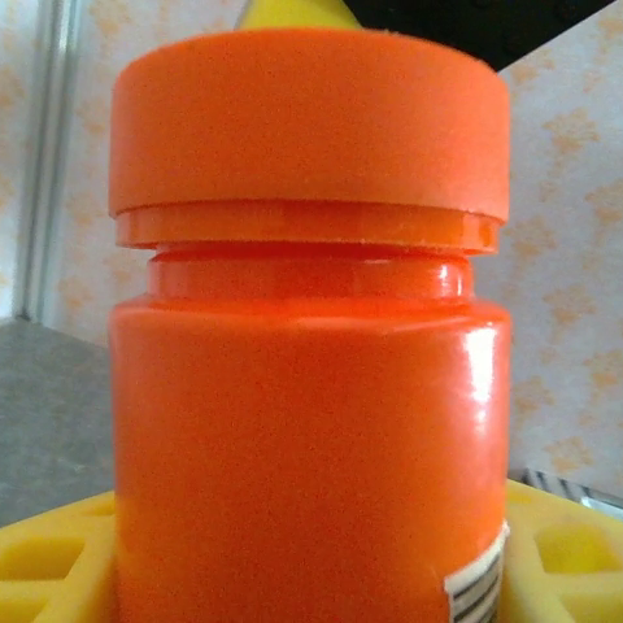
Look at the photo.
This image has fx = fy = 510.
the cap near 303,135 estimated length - 4 centimetres
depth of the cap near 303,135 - 5 centimetres
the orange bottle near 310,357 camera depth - 5 centimetres
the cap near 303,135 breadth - 2 centimetres
